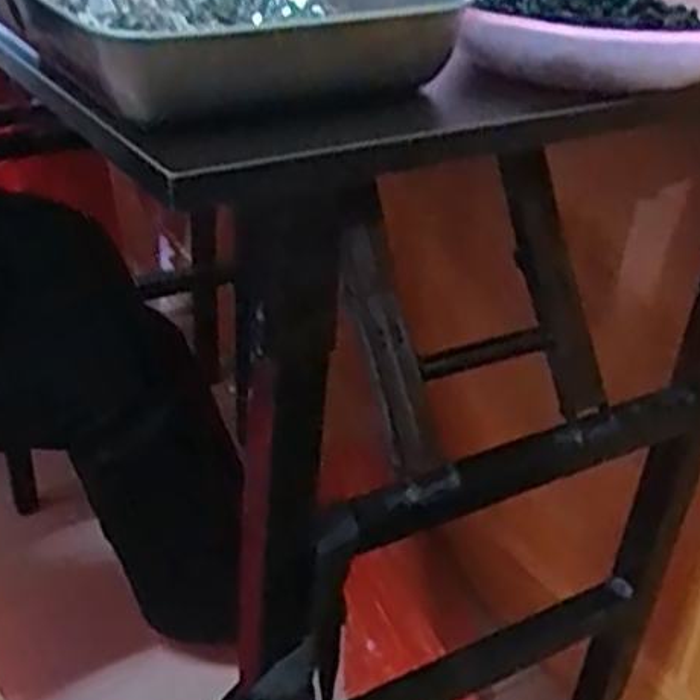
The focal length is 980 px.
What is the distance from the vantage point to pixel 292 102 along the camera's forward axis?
0.472 meters

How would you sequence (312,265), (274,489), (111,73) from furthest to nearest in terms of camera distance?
(274,489) → (312,265) → (111,73)

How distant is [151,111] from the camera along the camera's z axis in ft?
1.369

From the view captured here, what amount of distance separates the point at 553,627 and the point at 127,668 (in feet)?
1.725

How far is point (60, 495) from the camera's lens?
1.291 metres

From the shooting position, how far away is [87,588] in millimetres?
1096

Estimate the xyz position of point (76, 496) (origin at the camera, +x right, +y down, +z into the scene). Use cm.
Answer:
(-36.7, 19.7, 130.1)

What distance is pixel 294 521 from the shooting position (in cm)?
55.8

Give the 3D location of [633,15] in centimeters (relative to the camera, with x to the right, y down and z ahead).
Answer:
(15.6, -18.4, 55.1)

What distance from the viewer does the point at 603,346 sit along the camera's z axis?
47.82 inches

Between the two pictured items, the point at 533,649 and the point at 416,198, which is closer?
the point at 533,649

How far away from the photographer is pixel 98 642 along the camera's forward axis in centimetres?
111.6

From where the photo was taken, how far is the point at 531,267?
64.6 cm

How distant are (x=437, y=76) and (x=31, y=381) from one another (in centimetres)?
54.3

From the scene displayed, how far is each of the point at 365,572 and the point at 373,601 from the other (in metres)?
0.039

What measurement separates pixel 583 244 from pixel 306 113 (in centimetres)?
56.8

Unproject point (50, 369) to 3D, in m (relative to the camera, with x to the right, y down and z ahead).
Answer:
(-0.276, 0.018, 0.895)

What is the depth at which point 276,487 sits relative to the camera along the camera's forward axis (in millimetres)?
541

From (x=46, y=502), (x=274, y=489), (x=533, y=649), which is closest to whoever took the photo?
(x=274, y=489)

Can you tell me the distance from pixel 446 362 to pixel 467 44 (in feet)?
0.662

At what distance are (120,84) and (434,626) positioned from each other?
2.760ft

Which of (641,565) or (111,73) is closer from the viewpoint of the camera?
(111,73)

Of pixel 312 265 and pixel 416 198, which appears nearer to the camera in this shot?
pixel 312 265
